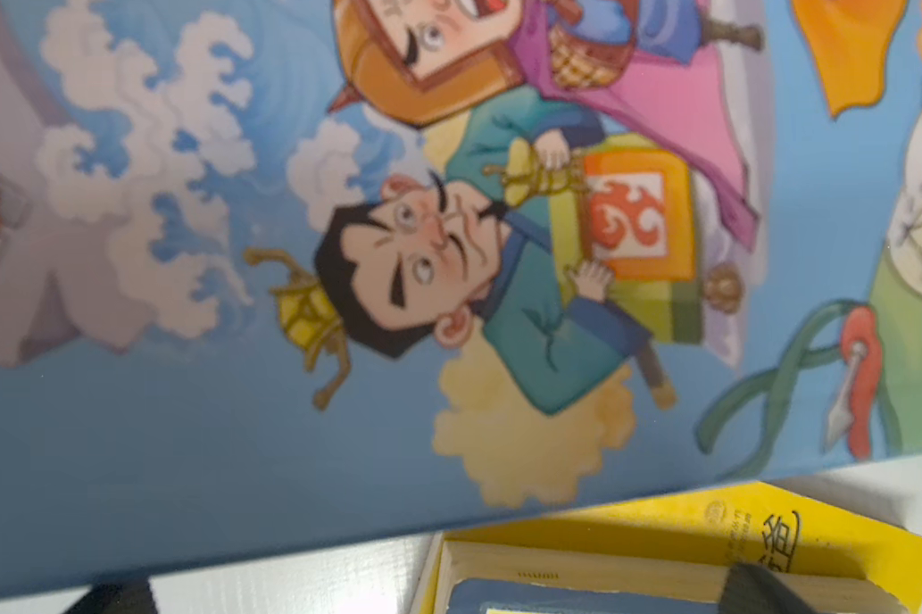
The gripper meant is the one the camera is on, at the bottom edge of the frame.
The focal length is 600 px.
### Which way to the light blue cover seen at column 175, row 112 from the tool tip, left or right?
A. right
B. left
B. left

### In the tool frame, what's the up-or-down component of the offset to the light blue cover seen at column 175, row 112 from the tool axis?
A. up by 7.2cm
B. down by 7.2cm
A. up by 7.2cm

